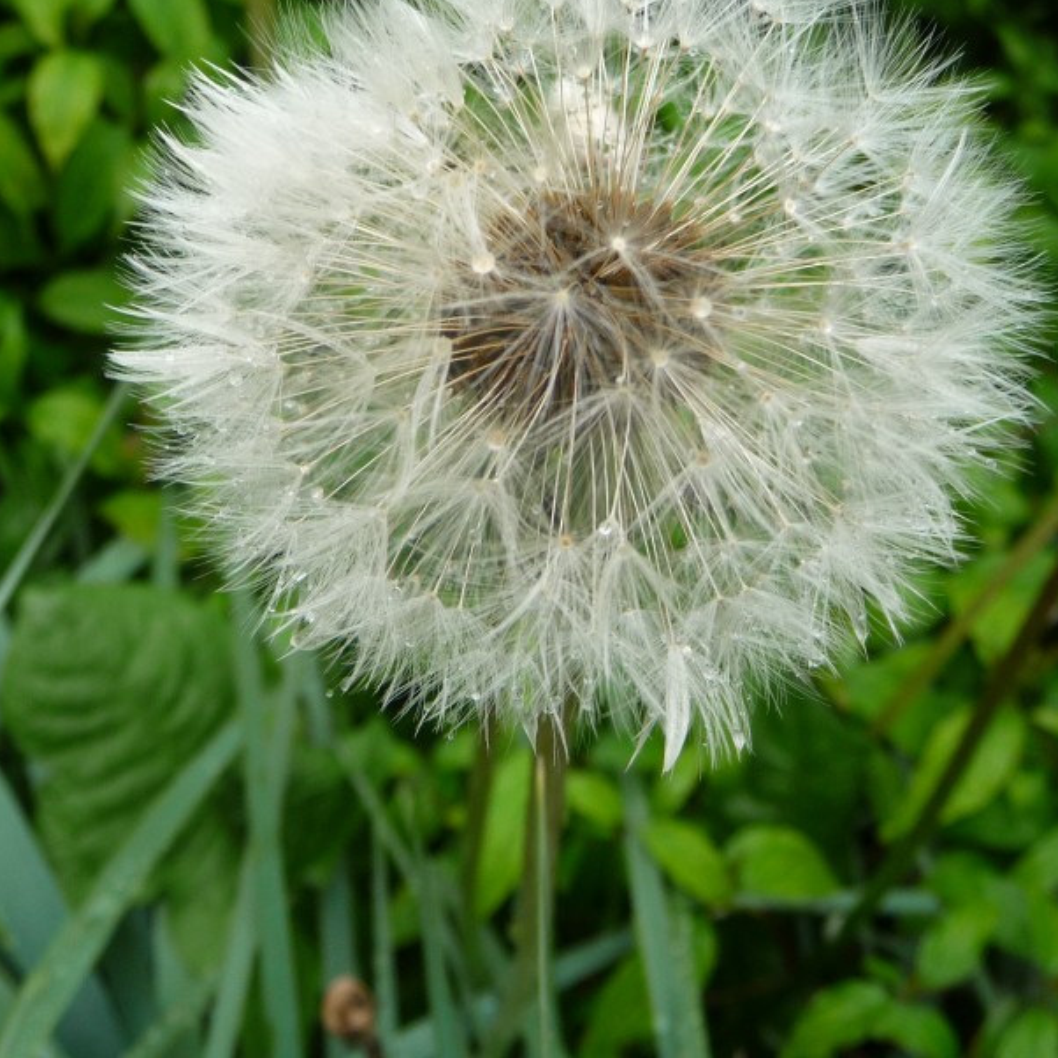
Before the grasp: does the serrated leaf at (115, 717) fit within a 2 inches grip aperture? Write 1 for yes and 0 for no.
1
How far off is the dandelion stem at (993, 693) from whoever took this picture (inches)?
approx. 6.5 inches
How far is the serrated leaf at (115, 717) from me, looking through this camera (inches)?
approx. 6.7 inches
